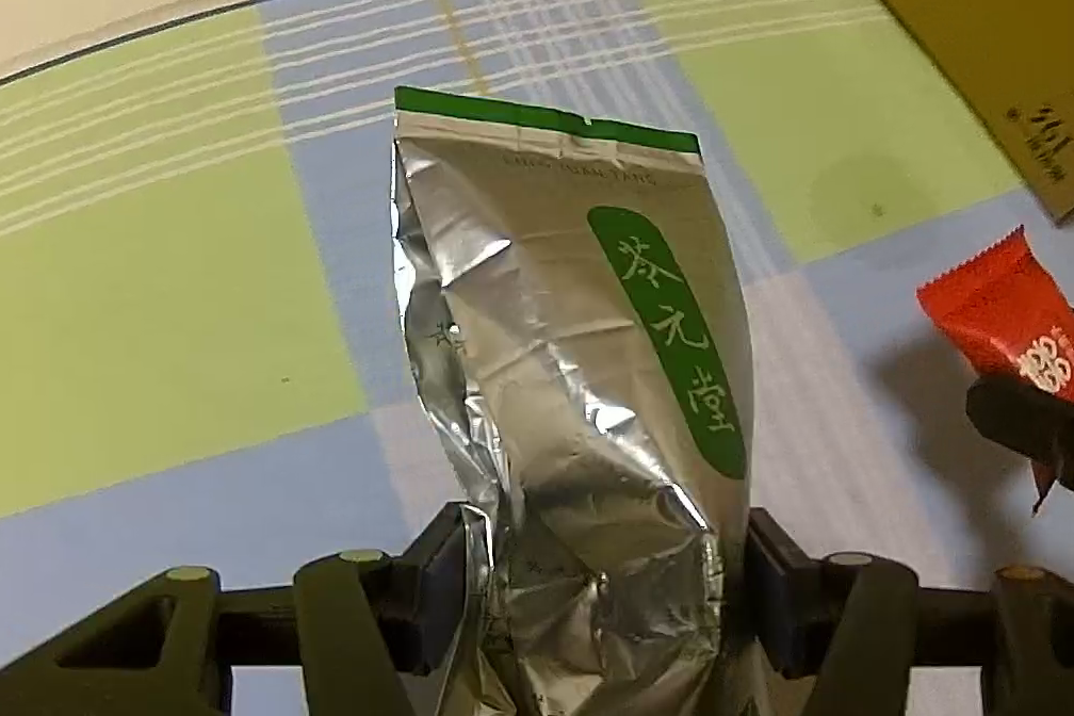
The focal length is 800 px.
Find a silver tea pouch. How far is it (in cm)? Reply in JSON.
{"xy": [573, 323], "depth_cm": 13.5}
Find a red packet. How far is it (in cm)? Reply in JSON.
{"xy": [1006, 313], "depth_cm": 18.6}
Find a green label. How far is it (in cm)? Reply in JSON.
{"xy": [645, 265], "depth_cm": 15.0}
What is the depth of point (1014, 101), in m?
0.29
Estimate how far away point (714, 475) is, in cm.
12.9
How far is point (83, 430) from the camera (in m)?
0.20
